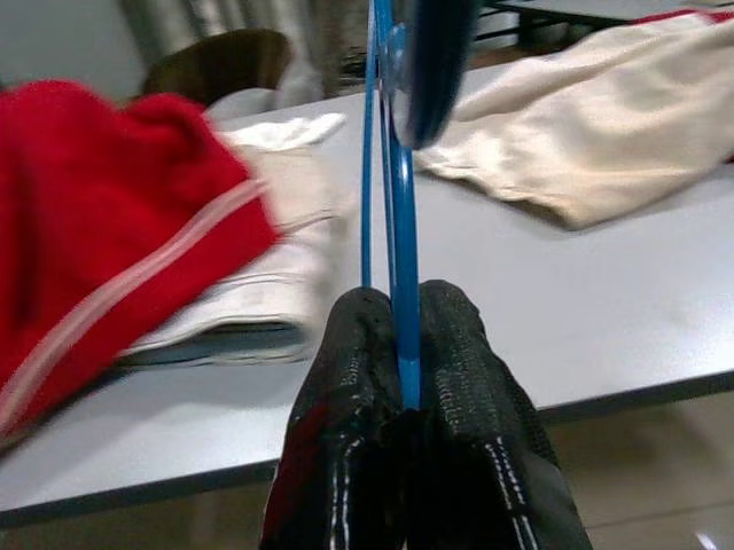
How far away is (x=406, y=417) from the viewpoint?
0.063 meters

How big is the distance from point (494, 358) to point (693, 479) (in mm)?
1002

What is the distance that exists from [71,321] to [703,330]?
33.2 centimetres

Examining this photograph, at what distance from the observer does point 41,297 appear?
0.878 feet

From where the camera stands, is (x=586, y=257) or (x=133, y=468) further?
(x=586, y=257)

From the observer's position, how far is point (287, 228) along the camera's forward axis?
323 millimetres

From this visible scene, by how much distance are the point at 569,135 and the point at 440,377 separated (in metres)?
0.358

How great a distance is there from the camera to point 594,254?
0.944 feet

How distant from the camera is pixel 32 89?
313 millimetres

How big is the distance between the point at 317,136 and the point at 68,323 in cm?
37.5

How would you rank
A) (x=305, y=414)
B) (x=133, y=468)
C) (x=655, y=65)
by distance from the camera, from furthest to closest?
(x=655, y=65) → (x=133, y=468) → (x=305, y=414)

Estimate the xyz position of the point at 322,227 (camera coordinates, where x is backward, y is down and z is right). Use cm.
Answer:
(-35.0, -3.0, -3.3)

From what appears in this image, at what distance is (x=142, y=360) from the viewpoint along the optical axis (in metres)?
0.275

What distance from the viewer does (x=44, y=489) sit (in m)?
0.226

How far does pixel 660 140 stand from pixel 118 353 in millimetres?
402

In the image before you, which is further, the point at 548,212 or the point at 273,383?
the point at 548,212

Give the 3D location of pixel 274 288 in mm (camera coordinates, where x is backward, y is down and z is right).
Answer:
(-278, 12, -55)

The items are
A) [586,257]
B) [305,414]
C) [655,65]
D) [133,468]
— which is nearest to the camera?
[305,414]

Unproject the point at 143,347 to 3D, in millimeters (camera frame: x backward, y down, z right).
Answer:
(-264, 46, -126)

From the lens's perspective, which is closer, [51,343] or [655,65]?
[51,343]

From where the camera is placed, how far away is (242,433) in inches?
9.03

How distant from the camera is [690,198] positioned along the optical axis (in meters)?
0.319

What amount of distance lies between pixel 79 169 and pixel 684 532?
39.15 inches
